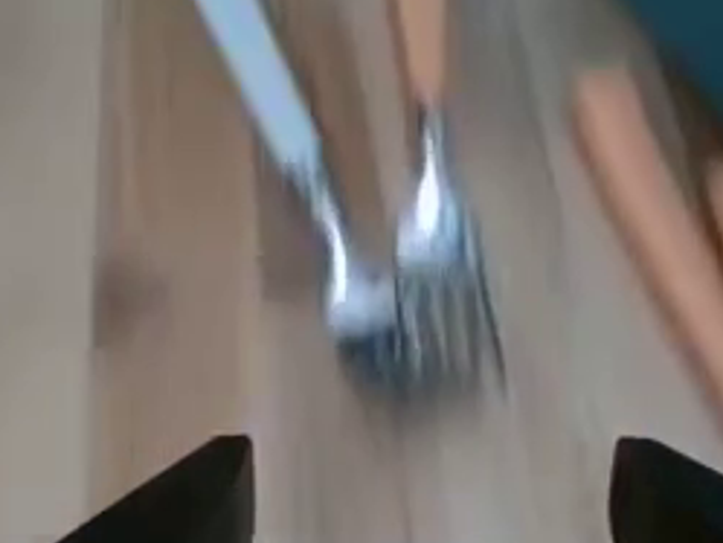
Operator: Tell me how far into the scene the orange-handled fork at (416, 27) sits, measured from the camera.
Robot: About 29.2 cm
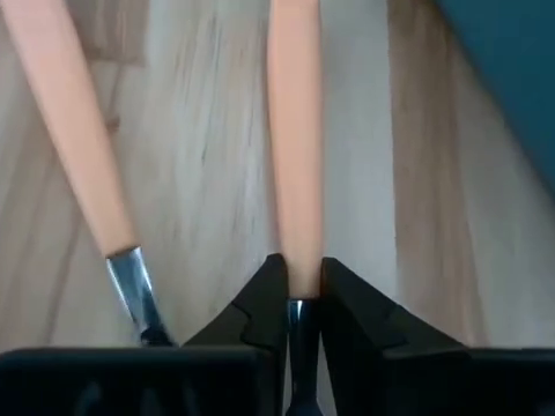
Operator: Tell me how far into the scene the orange-handled fork at (296, 139) sits, measured from the camera.
Robot: About 11.6 cm
